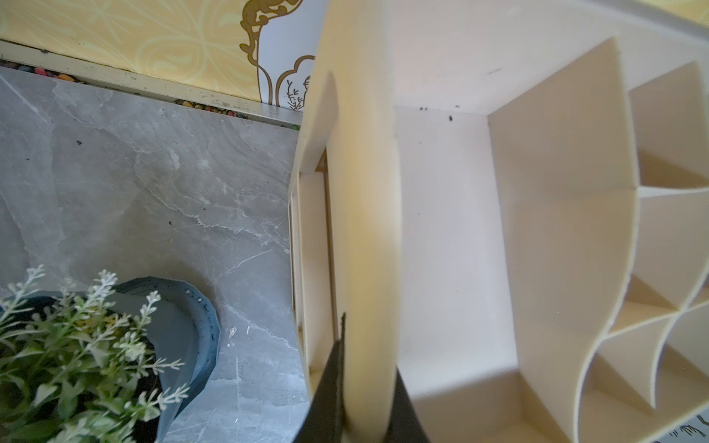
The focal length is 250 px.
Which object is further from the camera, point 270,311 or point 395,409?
point 270,311

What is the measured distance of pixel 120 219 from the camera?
270 mm

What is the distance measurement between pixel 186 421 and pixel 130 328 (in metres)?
0.172

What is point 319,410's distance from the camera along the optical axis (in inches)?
2.40

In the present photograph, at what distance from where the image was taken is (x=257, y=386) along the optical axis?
0.919ft

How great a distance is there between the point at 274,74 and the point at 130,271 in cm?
26.7

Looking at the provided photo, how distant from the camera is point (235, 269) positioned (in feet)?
0.968

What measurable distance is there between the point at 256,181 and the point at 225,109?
0.107 meters

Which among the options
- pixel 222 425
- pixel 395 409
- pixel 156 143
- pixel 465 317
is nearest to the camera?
pixel 395 409

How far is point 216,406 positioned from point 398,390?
0.295 metres

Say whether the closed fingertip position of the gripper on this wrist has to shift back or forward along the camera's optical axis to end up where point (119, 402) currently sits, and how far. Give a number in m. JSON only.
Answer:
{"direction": "forward", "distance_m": 0.034}

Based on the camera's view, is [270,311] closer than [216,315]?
No

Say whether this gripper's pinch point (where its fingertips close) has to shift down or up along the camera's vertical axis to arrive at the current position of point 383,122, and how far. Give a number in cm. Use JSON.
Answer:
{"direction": "up", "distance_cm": 6.9}

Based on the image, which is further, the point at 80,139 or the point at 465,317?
the point at 80,139

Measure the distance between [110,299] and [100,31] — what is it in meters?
0.280

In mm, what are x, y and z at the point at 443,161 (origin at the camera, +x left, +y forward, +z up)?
(-53, 151, 31)

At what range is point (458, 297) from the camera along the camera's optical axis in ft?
0.484

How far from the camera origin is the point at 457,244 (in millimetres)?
149

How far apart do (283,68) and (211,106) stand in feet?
0.374

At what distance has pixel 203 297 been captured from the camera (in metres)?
0.270

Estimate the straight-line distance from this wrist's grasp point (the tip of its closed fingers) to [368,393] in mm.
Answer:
38

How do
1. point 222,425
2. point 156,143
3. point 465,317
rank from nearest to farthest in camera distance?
point 465,317 → point 222,425 → point 156,143

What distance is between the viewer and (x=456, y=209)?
0.150 meters

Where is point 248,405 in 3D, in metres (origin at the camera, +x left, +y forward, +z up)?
(0.120, 0.274, -0.199)

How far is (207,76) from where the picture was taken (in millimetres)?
320

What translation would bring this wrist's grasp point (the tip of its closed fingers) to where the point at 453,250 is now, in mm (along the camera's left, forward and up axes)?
(-58, 53, 31)

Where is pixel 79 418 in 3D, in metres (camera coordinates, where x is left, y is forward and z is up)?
(0.135, 0.120, -0.093)
